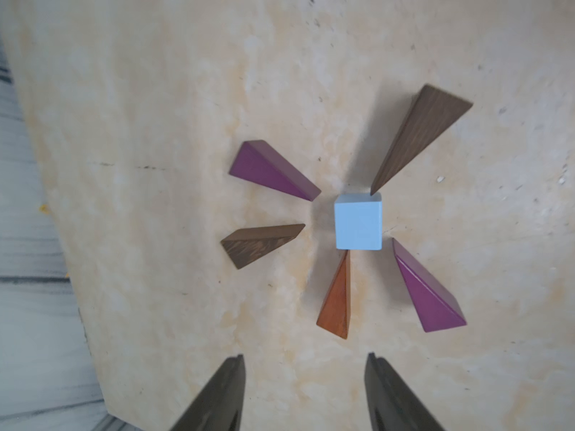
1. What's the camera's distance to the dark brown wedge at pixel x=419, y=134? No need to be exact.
13cm.
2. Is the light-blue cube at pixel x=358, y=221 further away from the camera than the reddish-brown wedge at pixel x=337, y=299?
No.
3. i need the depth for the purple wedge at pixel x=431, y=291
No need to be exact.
15cm.
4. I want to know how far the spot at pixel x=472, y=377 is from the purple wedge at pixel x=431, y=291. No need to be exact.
10cm.
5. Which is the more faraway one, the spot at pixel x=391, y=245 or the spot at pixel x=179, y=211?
The spot at pixel x=179, y=211.
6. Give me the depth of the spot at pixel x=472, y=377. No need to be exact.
18cm.
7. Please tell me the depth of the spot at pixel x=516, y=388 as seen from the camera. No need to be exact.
17cm.
